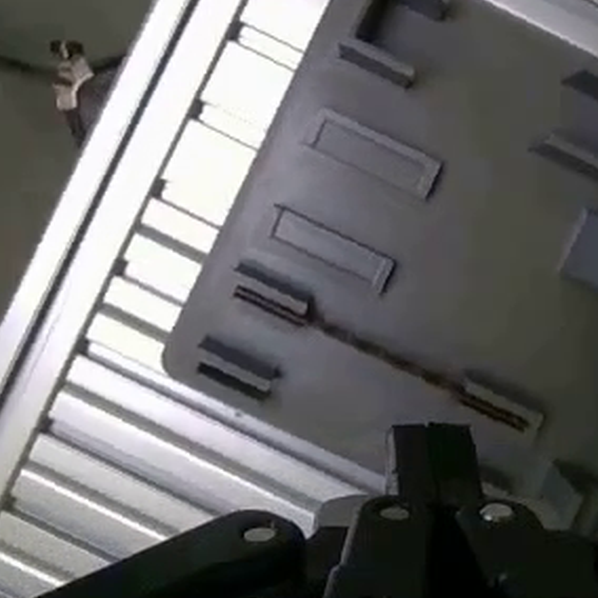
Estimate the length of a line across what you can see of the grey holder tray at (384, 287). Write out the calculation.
Physical size ≈ 20.5 cm
Opposite edges: (376, 467), (576, 49)
Size in pixels = sqrt((576 - 376)^2 + (467 - 49)^2) = 463 px
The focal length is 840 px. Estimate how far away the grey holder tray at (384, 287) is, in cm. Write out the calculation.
Depth = focal length * physical size / size in pixels = 840 * 20.5 / 463 = 37.2 cm
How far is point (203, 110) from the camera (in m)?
0.380
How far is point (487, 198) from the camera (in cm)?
36.7
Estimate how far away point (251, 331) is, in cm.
36.6
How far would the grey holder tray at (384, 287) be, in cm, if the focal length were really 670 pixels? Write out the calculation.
Depth = focal length * physical size / size in pixels = 670 * 20.5 / 463 = 29.7 cm
